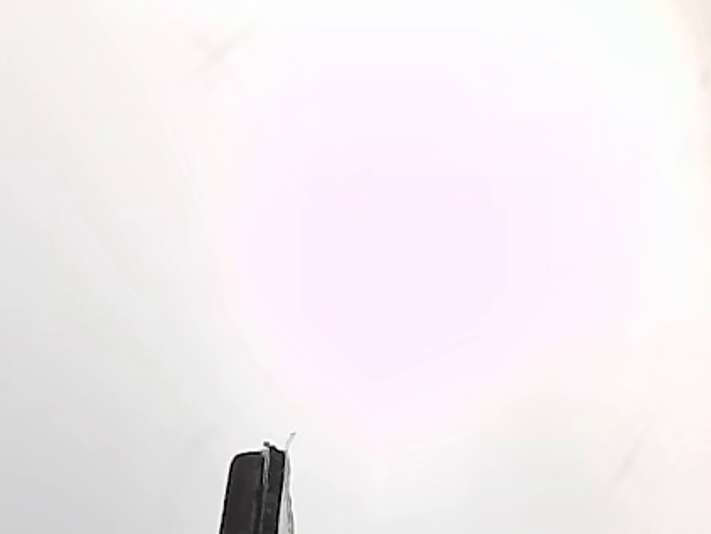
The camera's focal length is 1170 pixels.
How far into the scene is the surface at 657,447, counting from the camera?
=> Approx. 33.7 cm
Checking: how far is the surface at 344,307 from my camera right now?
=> Approx. 33.3 cm
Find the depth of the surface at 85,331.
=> Approx. 31.3 cm
